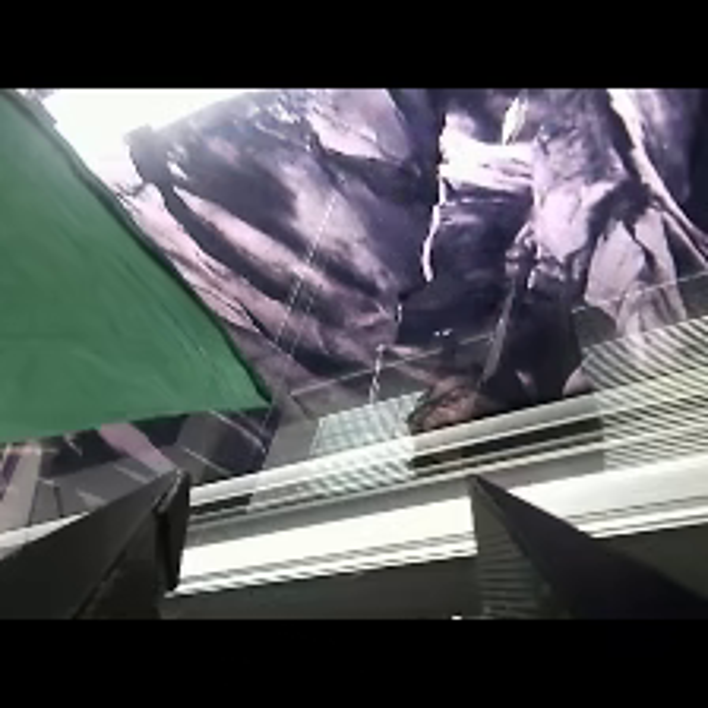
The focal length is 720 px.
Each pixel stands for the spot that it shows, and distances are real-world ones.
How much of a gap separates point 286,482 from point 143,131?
19.2cm

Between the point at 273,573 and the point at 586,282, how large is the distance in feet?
0.859

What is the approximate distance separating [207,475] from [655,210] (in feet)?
0.825

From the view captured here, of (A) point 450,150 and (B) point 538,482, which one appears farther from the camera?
(B) point 538,482

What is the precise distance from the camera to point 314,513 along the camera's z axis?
391mm

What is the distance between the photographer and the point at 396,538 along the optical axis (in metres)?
0.388

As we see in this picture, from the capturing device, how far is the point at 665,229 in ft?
0.786

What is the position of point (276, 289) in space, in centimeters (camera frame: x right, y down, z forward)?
(-1.3, -4.2, 29.1)

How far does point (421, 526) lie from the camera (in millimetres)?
376

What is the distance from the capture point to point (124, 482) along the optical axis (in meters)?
0.413

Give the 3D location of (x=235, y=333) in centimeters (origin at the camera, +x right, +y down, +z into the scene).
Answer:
(-3.1, -2.6, 31.4)

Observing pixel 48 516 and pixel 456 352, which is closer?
pixel 456 352

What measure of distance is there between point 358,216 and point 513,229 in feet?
0.177

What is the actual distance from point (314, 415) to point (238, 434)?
0.145 ft

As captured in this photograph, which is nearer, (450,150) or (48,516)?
(450,150)

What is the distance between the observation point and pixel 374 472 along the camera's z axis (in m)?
0.359

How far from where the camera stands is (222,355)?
1.058 ft

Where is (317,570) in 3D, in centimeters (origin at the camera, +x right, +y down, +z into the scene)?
(0.6, 10.4, 42.2)

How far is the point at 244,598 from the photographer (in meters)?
0.445

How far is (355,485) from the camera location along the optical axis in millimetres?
368

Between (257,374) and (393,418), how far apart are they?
6.5cm
